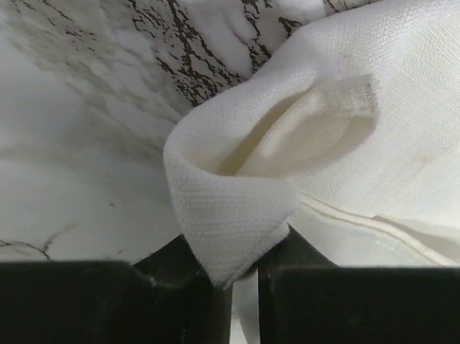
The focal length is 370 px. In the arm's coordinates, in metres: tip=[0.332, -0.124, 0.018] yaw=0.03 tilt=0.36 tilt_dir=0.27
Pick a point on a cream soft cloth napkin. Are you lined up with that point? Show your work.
Cream soft cloth napkin: at (400, 127)
Where the gripper would land: (245, 194)
Offset right in the picture: about 0.066 m
Offset up in the picture: about 0.018 m
Picture right, in the arm's axes = (cos(yaw), sin(yaw)) = (cos(0.03), sin(0.03)) = (1.000, 0.030)
Picture up, in the arm's axes = (-sin(yaw), cos(yaw)) = (-0.030, 1.000)
Move = offset right * picture right + offset up * picture up = 0.066 * (1.000, 0.030) + 0.018 * (-0.030, 1.000) = (0.065, 0.020) m
Goal = tip + move = (0.332, -0.124) + (0.065, 0.020) = (0.397, -0.104) m
Distance to move = sqrt(0.065^2 + 0.020^2) = 0.068 m
Lined up (within 0.02 m)? 0.068 >= 0.02, so no
